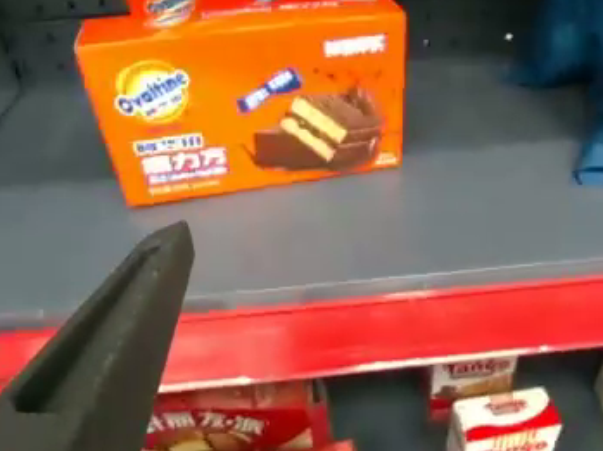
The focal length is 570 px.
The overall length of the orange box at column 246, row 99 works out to 181 mm.
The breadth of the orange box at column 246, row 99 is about 108 mm.
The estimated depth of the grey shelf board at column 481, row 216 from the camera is 349 mm.
